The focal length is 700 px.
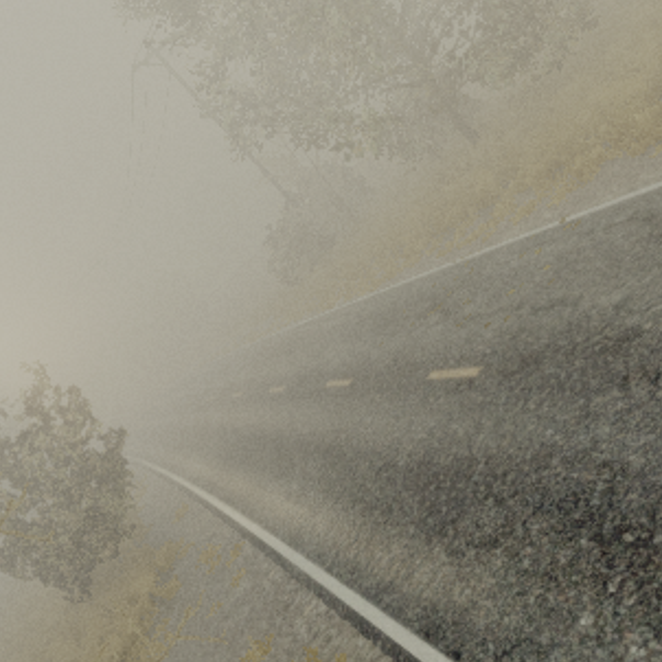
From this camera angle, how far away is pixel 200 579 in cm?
1383

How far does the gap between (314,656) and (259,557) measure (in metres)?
4.01

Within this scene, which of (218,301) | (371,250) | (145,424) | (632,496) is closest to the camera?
(632,496)

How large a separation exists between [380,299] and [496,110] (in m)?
10.9

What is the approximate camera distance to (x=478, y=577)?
6.69 meters

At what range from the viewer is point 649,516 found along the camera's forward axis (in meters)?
5.58

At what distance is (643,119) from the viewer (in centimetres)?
1265

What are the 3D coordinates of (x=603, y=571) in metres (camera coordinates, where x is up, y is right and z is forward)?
(-1.92, 2.16, 5.53)

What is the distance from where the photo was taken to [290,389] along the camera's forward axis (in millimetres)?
18759

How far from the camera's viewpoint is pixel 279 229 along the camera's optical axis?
1327 inches

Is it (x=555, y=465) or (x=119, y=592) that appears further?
(x=119, y=592)

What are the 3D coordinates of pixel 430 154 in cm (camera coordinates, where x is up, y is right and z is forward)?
(650, 368, 2734)

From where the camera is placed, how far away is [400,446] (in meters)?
10.4

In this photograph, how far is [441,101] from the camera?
69.8ft

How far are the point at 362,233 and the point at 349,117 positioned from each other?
28.5 ft

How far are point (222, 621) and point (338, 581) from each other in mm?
3512

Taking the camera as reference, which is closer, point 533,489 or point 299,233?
point 533,489

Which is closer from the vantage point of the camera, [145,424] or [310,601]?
[310,601]

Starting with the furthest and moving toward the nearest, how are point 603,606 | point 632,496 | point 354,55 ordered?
point 354,55
point 632,496
point 603,606

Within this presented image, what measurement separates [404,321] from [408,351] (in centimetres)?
196

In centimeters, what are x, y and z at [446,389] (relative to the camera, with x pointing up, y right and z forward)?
(-91, 171, 1058)
